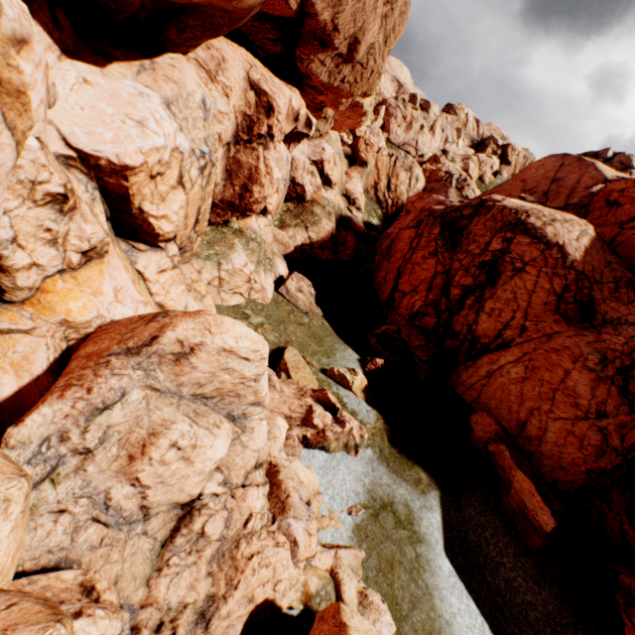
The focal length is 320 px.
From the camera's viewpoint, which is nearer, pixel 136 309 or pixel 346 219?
pixel 136 309

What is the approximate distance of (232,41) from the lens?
67.0 feet

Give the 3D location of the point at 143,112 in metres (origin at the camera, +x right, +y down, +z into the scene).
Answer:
(-4.71, -5.55, 8.59)

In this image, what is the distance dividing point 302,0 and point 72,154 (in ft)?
51.9

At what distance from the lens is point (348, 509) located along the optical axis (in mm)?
12273

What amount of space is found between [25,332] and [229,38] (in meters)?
22.7

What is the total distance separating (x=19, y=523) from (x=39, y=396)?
4971 mm

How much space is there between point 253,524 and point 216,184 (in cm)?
1399

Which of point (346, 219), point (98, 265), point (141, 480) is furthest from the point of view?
point (346, 219)

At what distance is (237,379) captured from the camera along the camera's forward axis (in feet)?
26.9

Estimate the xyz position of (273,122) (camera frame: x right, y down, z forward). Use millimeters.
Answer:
(-2238, -9883, 16094)

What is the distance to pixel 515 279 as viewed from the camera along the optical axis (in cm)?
1975

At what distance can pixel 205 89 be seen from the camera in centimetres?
1163

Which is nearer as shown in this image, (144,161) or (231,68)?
(144,161)

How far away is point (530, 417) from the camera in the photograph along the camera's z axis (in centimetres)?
1795

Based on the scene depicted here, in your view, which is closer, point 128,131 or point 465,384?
point 128,131

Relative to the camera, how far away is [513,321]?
65.1ft

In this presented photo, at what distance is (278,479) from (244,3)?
13712 millimetres

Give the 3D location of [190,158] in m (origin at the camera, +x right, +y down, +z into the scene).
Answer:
(-4.07, -5.08, 10.13)

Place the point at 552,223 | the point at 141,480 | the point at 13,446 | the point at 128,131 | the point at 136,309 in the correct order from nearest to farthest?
1. the point at 13,446
2. the point at 141,480
3. the point at 128,131
4. the point at 136,309
5. the point at 552,223

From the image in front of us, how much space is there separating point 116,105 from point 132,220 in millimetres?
2890

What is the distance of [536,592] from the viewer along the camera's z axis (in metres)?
11.9

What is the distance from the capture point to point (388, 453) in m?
15.0
